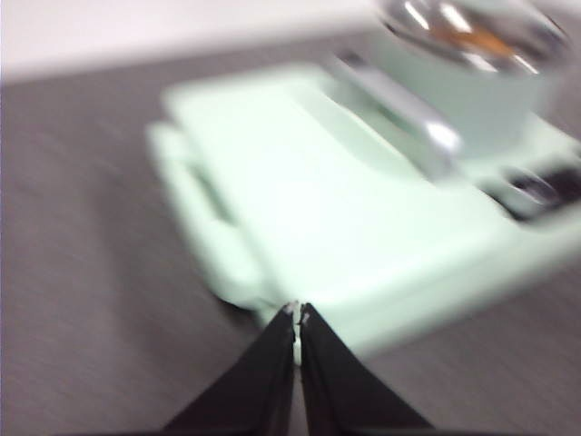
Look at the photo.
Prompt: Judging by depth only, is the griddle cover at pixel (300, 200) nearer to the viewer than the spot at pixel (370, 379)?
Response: No.

